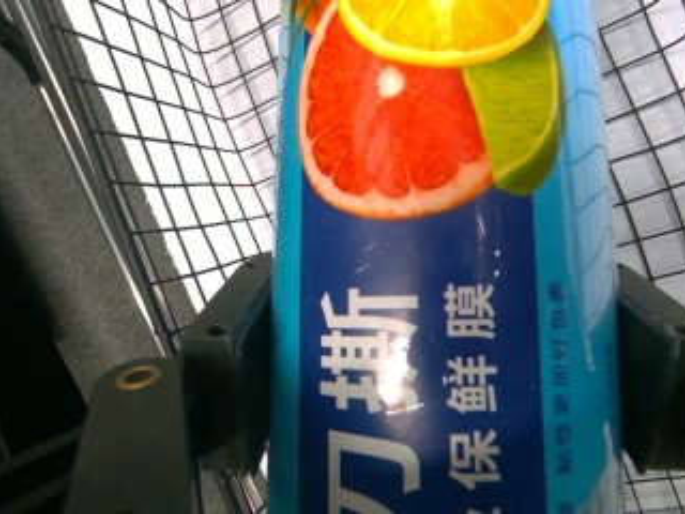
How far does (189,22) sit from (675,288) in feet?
0.63

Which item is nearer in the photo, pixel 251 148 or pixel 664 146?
pixel 664 146

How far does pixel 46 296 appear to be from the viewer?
1126mm

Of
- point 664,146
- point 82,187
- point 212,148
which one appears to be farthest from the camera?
point 82,187

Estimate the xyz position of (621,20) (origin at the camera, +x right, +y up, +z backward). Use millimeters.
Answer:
(83, 70, -131)

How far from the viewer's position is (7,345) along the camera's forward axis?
0.98 m

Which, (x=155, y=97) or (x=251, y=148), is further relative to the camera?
(x=251, y=148)

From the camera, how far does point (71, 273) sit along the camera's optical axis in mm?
1083

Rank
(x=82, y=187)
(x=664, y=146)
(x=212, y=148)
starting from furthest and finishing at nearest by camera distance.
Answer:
(x=82, y=187), (x=212, y=148), (x=664, y=146)

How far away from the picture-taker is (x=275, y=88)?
0.575 feet

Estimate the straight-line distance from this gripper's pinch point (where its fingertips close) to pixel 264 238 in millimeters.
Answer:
82

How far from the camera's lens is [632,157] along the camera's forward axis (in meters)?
0.14

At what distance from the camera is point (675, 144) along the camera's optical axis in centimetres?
13.0

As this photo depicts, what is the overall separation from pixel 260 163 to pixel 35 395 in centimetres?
101.5

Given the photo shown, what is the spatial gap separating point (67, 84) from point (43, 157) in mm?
1117

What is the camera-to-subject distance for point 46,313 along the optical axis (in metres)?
1.11

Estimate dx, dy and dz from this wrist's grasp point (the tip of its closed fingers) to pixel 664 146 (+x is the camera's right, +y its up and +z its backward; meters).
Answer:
(0.078, 0.041, -0.019)

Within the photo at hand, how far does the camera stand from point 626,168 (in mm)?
137

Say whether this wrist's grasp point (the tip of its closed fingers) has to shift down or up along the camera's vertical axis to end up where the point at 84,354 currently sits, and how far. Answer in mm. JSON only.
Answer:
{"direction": "down", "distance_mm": 215}

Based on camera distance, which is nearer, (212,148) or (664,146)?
(664,146)

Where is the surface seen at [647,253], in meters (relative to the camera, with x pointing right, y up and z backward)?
(0.096, 0.001, -0.138)

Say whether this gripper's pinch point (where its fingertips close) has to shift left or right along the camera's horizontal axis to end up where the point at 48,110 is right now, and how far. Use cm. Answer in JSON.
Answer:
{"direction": "left", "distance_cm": 63.6}

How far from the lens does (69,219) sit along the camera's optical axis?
41.67 inches

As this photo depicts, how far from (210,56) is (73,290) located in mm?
1073

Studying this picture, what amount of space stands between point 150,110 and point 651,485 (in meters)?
0.20

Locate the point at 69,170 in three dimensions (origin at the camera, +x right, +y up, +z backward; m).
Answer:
(-0.576, 0.184, -1.033)

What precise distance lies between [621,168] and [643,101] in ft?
0.07
